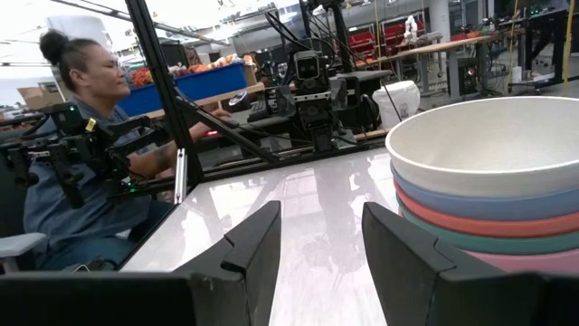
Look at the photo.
Depth of the spot at pixel x=432, y=312 from the viewer?
a) 5.8 centimeters b) 1.7 centimeters c) 3.2 centimeters
Answer: a
How much distance separates the camera from the spot at pixel x=318, y=165?
a) 61.4 centimeters b) 34.7 centimeters
Answer: a
Depth to the spot at pixel x=204, y=244, please.
a) 43.3 centimeters b) 94.0 centimeters
Answer: a
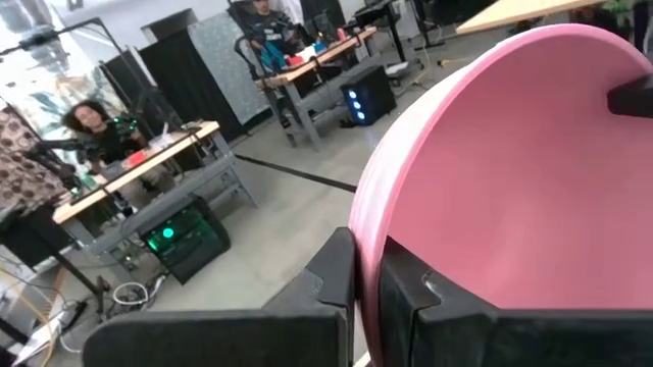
Depth of the spot at pixel x=298, y=193 from the viewer?
a) 197.1 centimeters b) 333.7 centimeters
Answer: b
How much distance separates the camera from the spot at pixel x=321, y=165?
a) 730.9 centimeters b) 514.2 centimeters c) 254.5 centimeters d) 361.8 centimeters
Answer: d
Depth to the spot at pixel x=583, y=233, please.
a) 9.2 centimeters b) 15.4 centimeters
Answer: b
